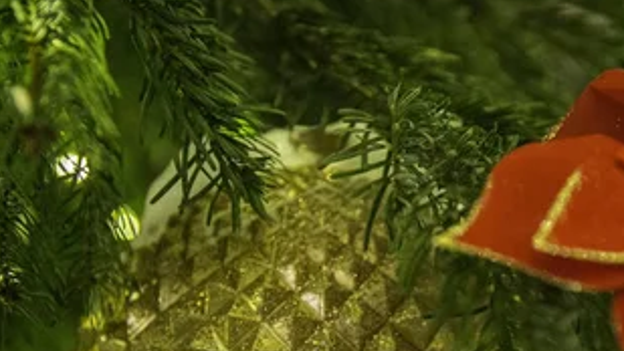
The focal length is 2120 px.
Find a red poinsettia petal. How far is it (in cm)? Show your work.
Location: (530, 210)
Endpoints: (493, 168), (604, 289)
Size in the image = sqrt((604 - 493)^2 + (289 - 168)^2) = 164 px
Physical size: about 2.9 cm
Depth = focal length * physical size / size in the image = 2120 * 2.9 / 164 = 37.5 cm
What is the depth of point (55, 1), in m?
0.420
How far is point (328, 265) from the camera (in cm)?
43.8
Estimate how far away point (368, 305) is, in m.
0.434
